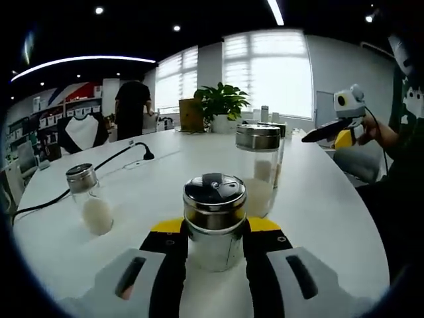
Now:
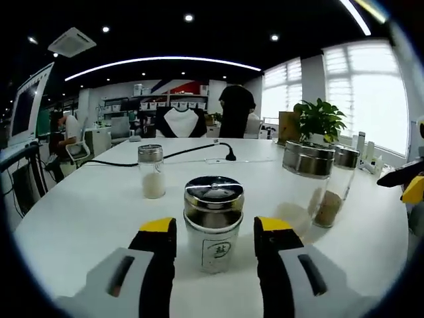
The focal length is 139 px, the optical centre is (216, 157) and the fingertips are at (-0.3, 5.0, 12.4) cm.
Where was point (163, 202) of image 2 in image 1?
[121, 231]
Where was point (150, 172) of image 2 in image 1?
[86, 200]
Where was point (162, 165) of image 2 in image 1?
[98, 188]
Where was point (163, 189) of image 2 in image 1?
[110, 217]
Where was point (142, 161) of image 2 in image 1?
[75, 191]
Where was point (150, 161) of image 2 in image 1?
[85, 189]
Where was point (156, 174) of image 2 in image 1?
[96, 201]
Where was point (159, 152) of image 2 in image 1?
[92, 173]
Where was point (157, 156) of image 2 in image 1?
[91, 178]
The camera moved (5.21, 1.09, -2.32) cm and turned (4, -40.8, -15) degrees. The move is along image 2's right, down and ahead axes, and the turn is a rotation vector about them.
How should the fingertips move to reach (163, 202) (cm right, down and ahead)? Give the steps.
Match in image 1: (121, 231)
Lens distortion: too large to triangulate
Depth: about 21.1 cm
Right of the camera: about -8.9 cm
Down from the camera: about 7.5 cm
From the fingertips = (right, down, depth) - fingertips = (-8.9, 7.5, 21.1) - (-0.3, 5.0, 12.4) = (-8.6, 2.5, 8.7) cm
Is that point where the fingertips would close? no
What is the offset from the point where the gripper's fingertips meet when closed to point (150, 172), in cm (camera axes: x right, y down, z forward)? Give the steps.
Match in image 1: (86, 200)
Lens distortion: too large to triangulate
Depth: about 20.6 cm
Right of the camera: about -10.7 cm
Down from the camera: about 2.4 cm
From the fingertips = (right, down, depth) - fingertips = (-10.7, 2.4, 20.6) - (-0.3, 5.0, 12.4) = (-10.4, -2.6, 8.2) cm
Is that point where the fingertips would close? no
